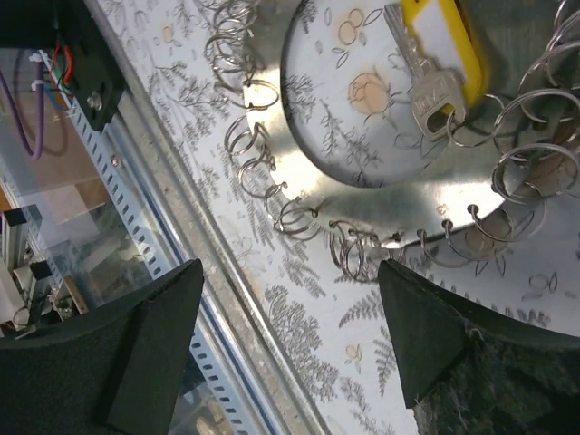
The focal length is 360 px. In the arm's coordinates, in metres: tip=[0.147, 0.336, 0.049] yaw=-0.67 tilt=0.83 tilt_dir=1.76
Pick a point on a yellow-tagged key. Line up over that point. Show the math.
Yellow-tagged key: at (444, 46)
Spot straight below the gripper: (341, 237)
Error right in the image ≈ 0.040 m
Error up in the image ≈ 0.083 m
Image right, in the arm's axes = (cos(yaw), sin(yaw)) = (cos(-0.67), sin(-0.67)) = (0.784, -0.621)
Image up, in the arm's axes = (-sin(yaw), cos(yaw)) = (0.621, 0.784)
Move = error right × image right + error up × image up = 0.040 × (0.784, -0.621) + 0.083 × (0.621, 0.784) = (0.083, 0.040) m
New position = tip + move = (0.147, 0.336) + (0.083, 0.040) = (0.230, 0.376) m
Length of the move = √(0.083² + 0.040²) = 0.092 m
Lined up already (within 0.02 m)? 0.092 ≥ 0.02, so no
